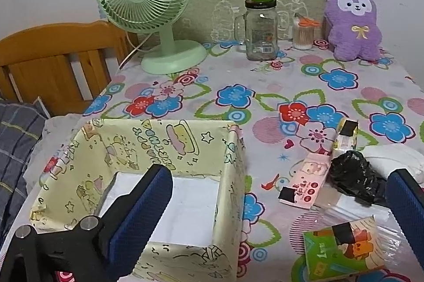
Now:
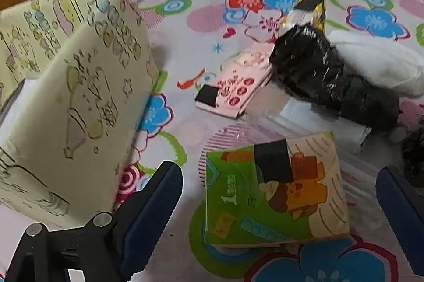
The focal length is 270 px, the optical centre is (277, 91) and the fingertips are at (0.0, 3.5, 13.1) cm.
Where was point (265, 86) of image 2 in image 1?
[323, 186]
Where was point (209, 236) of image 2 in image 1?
[311, 276]
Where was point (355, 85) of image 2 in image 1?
[382, 185]
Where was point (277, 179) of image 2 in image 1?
[347, 242]
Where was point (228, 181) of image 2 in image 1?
[320, 246]
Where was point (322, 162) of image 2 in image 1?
[369, 232]
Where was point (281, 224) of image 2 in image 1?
[351, 264]
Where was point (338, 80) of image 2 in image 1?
[372, 184]
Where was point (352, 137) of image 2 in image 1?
[381, 215]
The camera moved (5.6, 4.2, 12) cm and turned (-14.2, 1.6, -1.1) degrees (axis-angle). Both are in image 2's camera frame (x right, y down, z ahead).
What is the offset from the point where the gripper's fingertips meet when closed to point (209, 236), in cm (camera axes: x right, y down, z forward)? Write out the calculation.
Same point in image 1: (311, 276)
Lens distortion: too large to triangulate
Depth ≈ 11.7 cm
Right of the camera ≈ -3.4 cm
Down from the camera ≈ 7.2 cm
From the fingertips = (right, down, depth) - fingertips = (-3.4, 7.2, 11.7) - (0.0, 3.5, 13.1) = (-3.4, 3.7, -1.4) cm
Between the fingers? no
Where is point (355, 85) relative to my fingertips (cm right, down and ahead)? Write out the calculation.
Same point in image 1: (382, 185)
Lens distortion: too large to triangulate
Depth ≈ 17.7 cm
Right of the camera ≈ 5.3 cm
Down from the camera ≈ -0.4 cm
From the fingertips = (right, down, depth) - fingertips = (5.3, -0.4, 17.7) - (0.0, 3.5, 13.1) = (5.3, -3.9, 4.6) cm
Between the fingers? no
